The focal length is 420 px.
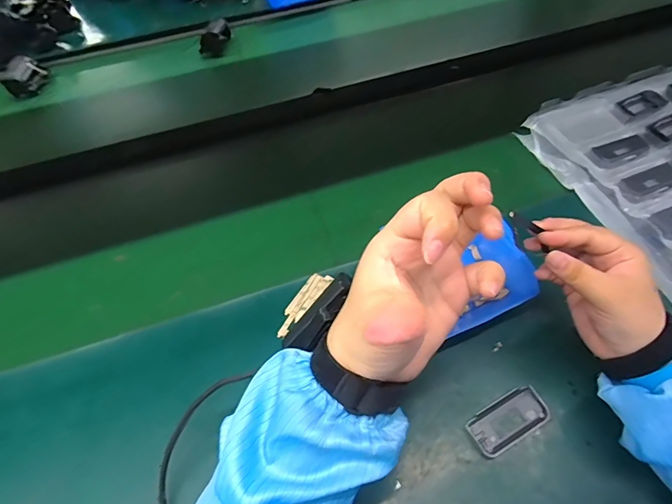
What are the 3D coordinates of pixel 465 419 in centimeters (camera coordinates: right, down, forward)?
(12.4, 16.0, 38.8)

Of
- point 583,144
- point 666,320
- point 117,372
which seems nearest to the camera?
point 666,320

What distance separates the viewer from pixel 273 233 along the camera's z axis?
1.947ft

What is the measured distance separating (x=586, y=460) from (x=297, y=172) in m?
0.621

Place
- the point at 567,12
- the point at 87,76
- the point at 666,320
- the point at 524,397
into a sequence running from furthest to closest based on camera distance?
1. the point at 567,12
2. the point at 87,76
3. the point at 524,397
4. the point at 666,320

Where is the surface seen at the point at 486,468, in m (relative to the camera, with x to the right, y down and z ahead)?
(0.133, 0.192, 0.357)

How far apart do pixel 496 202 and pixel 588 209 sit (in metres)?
0.113

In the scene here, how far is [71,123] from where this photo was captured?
1046mm

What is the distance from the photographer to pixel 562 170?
533 mm

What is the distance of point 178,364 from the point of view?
456 millimetres

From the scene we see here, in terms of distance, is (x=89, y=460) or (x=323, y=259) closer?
(x=89, y=460)

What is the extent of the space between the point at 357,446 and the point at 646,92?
0.641 m

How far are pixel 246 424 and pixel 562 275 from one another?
0.841ft

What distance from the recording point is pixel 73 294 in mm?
548

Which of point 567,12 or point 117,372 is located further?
point 567,12

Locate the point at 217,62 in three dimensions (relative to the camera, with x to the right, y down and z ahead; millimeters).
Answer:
(-220, -356, 813)

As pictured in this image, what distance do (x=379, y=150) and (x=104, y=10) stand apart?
0.836 metres

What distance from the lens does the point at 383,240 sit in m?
0.242

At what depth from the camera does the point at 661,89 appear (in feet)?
1.826

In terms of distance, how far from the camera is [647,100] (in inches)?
22.02

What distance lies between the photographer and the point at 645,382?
313 mm

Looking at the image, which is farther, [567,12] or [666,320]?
[567,12]

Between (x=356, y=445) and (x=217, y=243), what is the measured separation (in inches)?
15.88
